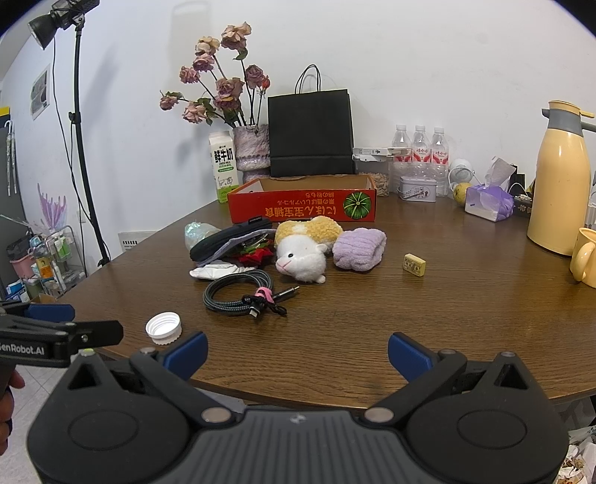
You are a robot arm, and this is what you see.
the spot at pixel (281, 149) camera range:
80.8 cm
the spot at pixel (365, 254) distance from viewpoint:
36.1 cm
the spot at pixel (238, 334) distance from viewpoint:
28.2 cm
